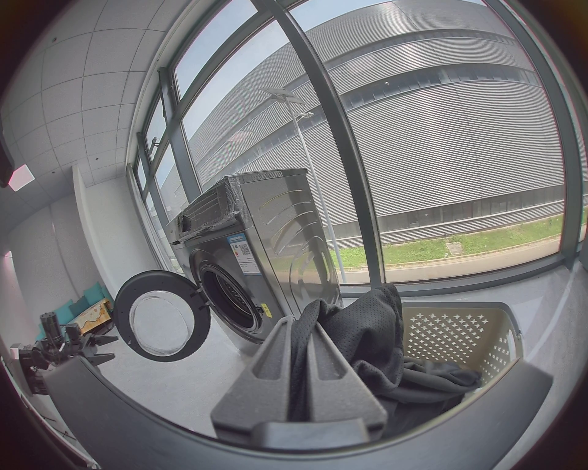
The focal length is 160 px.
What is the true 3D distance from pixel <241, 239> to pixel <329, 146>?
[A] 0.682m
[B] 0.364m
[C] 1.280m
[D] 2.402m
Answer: A
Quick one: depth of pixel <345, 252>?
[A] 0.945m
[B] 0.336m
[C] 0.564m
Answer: A
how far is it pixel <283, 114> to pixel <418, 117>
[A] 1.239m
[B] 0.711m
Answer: B
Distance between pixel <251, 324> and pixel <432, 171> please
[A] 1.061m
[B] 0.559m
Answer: A
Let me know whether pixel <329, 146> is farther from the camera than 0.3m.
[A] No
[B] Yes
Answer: B
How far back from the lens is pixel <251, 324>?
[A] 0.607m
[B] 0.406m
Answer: A
